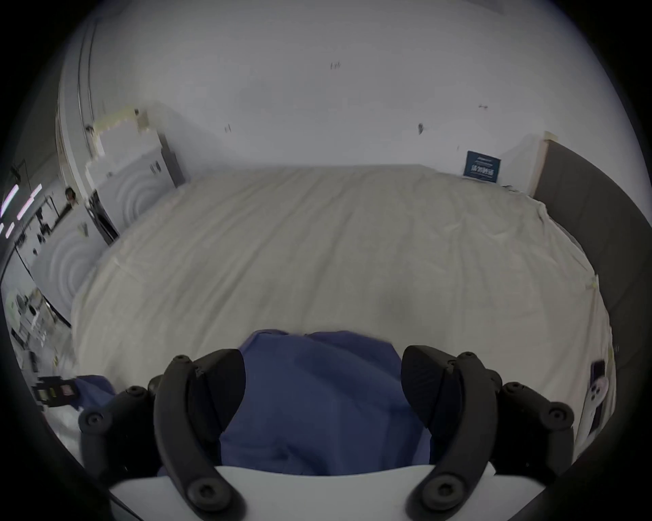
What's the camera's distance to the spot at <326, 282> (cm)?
Approx. 32.1 centimetres
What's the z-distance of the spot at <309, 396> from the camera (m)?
Approx. 0.193 metres
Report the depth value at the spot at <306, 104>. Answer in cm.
Approx. 66.6 centimetres
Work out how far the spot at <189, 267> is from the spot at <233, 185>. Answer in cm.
Approx. 53.2 centimetres
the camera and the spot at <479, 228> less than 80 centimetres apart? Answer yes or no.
Yes
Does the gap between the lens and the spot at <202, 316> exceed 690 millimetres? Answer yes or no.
No
